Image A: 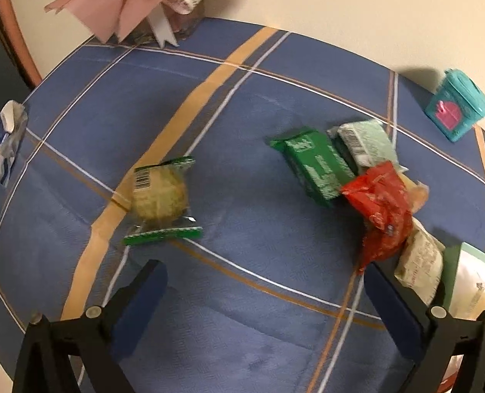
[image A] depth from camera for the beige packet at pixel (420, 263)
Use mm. 161
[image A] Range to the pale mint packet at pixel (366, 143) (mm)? 204
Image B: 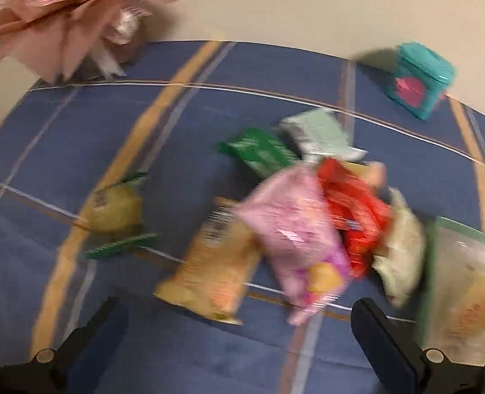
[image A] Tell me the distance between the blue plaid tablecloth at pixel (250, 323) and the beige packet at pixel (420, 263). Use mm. 158
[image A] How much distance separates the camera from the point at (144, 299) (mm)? 83
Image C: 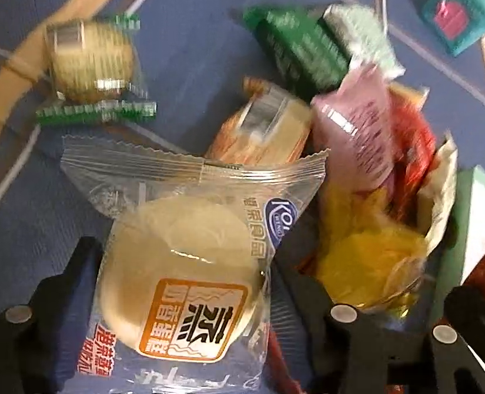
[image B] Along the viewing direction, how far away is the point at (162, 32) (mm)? 421
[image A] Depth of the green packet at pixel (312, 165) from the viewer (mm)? 196
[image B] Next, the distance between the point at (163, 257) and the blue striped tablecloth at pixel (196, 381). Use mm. 107
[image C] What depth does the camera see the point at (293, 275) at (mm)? 101
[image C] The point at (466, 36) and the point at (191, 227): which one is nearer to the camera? point at (191, 227)
